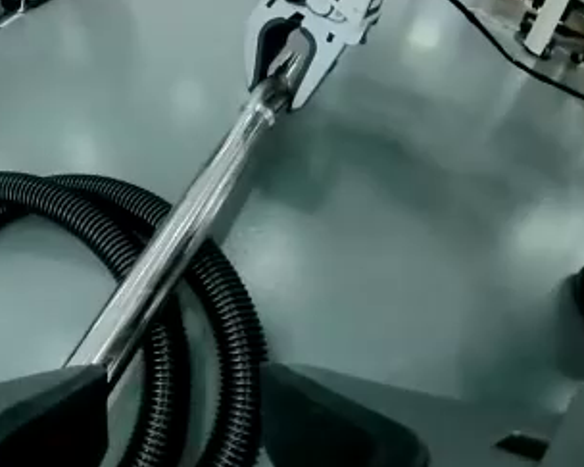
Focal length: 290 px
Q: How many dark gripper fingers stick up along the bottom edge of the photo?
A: Two
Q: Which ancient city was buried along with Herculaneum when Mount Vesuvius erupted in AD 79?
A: Pompeii was buried in that eruption.
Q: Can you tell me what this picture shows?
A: A shiny metal tube lies across a coiled black ribbed hose on a smooth grey-green floor, with a white and black claw-like device at the tube's far end and dark gripper fingers in the foreground.
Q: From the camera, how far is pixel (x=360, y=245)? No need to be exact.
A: 314 millimetres
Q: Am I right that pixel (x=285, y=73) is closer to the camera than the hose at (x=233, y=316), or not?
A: No
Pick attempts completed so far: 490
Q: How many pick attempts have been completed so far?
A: 490 attempts
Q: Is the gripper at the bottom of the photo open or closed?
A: The gripper is open.
